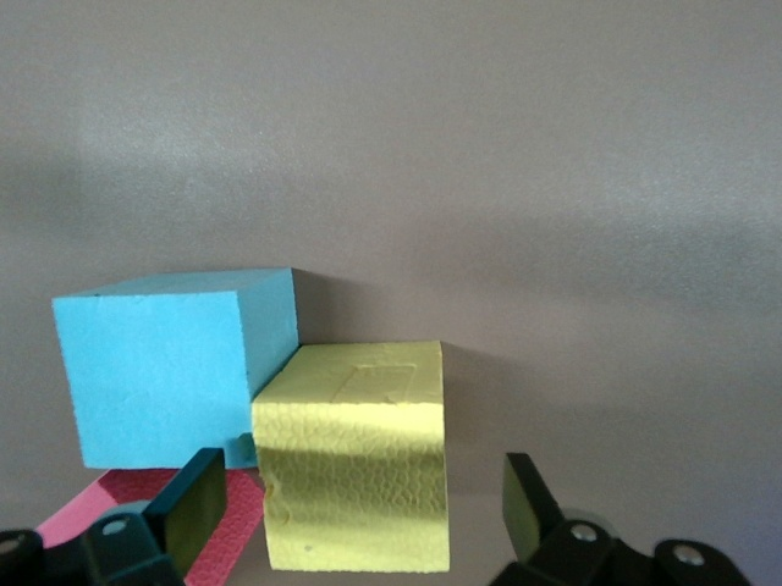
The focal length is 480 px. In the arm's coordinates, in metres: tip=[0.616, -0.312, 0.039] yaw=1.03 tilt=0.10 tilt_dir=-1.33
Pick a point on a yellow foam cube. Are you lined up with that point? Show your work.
Yellow foam cube: pixel (356, 458)
Going straight down, the gripper lands at: (365, 477)
Offset right in the image ≈ 0.000 m
Offset up in the image ≈ 0.016 m
Image right, in the arm's axes = (cos(yaw), sin(yaw)) = (cos(1.03), sin(1.03)) = (0.515, 0.857)
Image up, in the arm's axes = (-sin(yaw), cos(yaw)) = (-0.857, 0.515)
Move = offset right × image right + offset up × image up = 0.000 × (0.515, 0.857) + 0.016 × (-0.857, 0.515) = (-0.014, 0.008) m
Goal = tip + move = (0.616, -0.312) + (-0.014, 0.008) = (0.602, -0.304) m
Length of the move = √((-0.014)² + 0.008²) = 0.016 m
Lined up (within 0.02 m)? 0.016 < 0.02, so yes
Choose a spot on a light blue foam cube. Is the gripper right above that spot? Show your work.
Light blue foam cube: pixel (172, 359)
Going straight down, the gripper lands at: (365, 477)
Offset right in the image ≈ -0.058 m
Offset up in the image ≈ 0.047 m
Image right, in the arm's axes = (cos(yaw), sin(yaw)) = (cos(1.03), sin(1.03)) = (0.515, 0.857)
Image up, in the arm's axes = (-sin(yaw), cos(yaw)) = (-0.857, 0.515)
Move = offset right × image right + offset up × image up = -0.058 × (0.515, 0.857) + 0.047 × (-0.857, 0.515) = (-0.070, -0.026) m
Goal = tip + move = (0.616, -0.312) + (-0.070, -0.026) = (0.546, -0.338) m
Length of the move = √((-0.070)² + (-0.026)²) = 0.075 m
Lined up (within 0.02 m)? 0.075 ≥ 0.02, so no
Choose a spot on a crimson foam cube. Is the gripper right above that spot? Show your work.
Crimson foam cube: pixel (233, 528)
Going straight down, the gripper lands at: (365, 477)
Offset right in the image ≈ -0.058 m
Offset up in the image ≈ -0.035 m
Image right, in the arm's axes = (cos(yaw), sin(yaw)) = (cos(1.03), sin(1.03)) = (0.515, 0.857)
Image up, in the arm's axes = (-sin(yaw), cos(yaw)) = (-0.857, 0.515)
Move = offset right × image right + offset up × image up = -0.058 × (0.515, 0.857) + (-0.035) × (-0.857, 0.515) = (0.000, -0.068) m
Goal = tip + move = (0.616, -0.312) + (0.000, -0.068) = (0.616, -0.380) m
Length of the move = √(0.000² + (-0.068)²) = 0.068 m
Lined up (within 0.02 m)? 0.068 ≥ 0.02, so no
